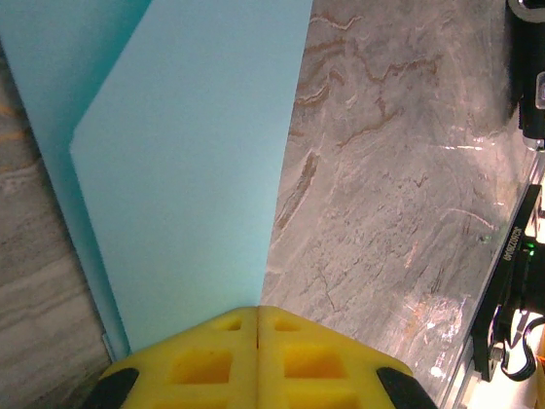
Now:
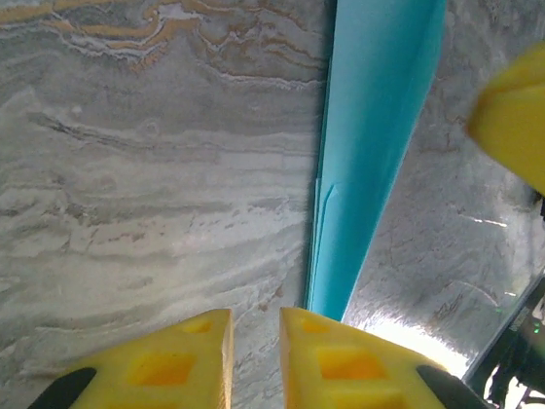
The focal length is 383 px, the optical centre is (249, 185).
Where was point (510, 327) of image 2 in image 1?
[504, 256]
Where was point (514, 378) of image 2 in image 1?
[516, 310]
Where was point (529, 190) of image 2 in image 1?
[502, 107]
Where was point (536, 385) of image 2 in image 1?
[537, 307]
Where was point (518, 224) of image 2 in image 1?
[495, 150]
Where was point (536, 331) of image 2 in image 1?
[532, 253]
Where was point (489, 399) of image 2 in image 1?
[492, 341]
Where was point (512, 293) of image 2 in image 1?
[500, 223]
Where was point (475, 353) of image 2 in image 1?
[470, 307]
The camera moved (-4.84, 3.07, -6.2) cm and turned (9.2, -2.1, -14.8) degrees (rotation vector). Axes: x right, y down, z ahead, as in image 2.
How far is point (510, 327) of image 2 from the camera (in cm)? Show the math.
In image 1: (504, 256)
Lens distortion: small
Corrected for the turn = (504, 256) rotated by (-9.2, 2.1, 14.8) degrees = (503, 396)
Parallax in y = 396 − 327 = 69 px
Pixels from centre = 396 − 185 = 211 px
Depth = (focal length × move down − pixels from centre × move ahead) / parallax = (383 × 3.07 − 211 × (-6.2)) / 69 = (1175.81 − (-1308.2)) / 69 = 2484.01 / 69 = 36.0 cm
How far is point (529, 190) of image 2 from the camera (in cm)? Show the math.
In image 1: (502, 107)
Lens distortion: small
Corrected for the turn = (502, 107) rotated by (-9.2, 2.1, 14.8) degrees = (525, 238)
Parallax in y = 238 − 190 = 48 px
Pixels from centre = 238 − 185 = 53 px
Depth = (focal length × move down − pixels from centre × move ahead) / parallax = (383 × 3.07 − 53 × (-6.2)) / 48 = (1175.81 − (-328.6)) / 48 = 1504.41 / 48 = 31.3 cm
